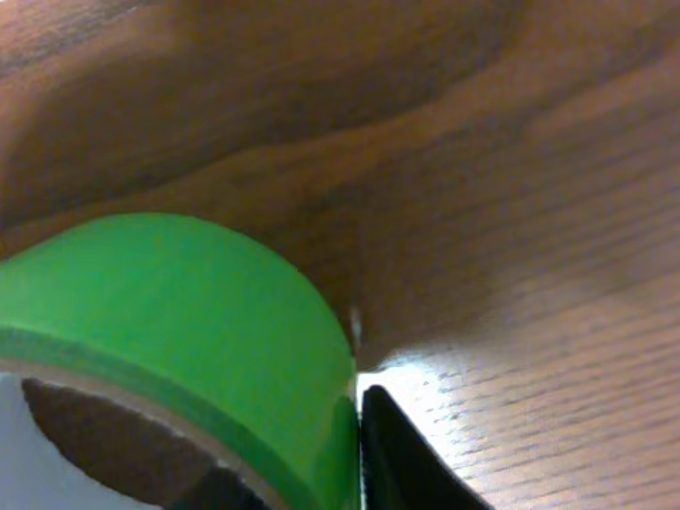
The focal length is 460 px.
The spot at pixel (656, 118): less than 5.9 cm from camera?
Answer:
No
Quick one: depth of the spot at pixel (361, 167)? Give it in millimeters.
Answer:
92 mm
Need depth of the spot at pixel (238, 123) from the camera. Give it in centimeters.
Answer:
8.9 cm
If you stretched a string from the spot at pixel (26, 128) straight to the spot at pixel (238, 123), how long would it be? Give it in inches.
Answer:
1.7 in
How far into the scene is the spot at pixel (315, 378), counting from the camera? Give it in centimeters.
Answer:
7.7 cm
